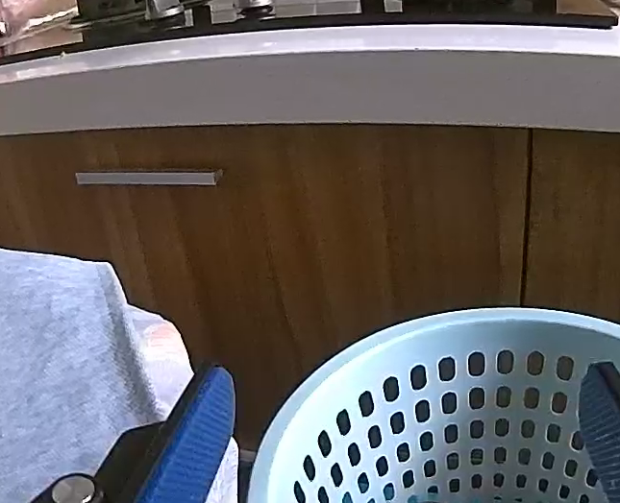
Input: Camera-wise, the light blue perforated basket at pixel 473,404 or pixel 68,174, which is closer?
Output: the light blue perforated basket at pixel 473,404
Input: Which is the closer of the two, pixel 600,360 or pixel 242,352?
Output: pixel 600,360
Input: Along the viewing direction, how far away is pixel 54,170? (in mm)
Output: about 511 millimeters
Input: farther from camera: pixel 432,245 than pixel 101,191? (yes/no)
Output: no
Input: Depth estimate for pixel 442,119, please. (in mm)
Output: about 360 millimeters
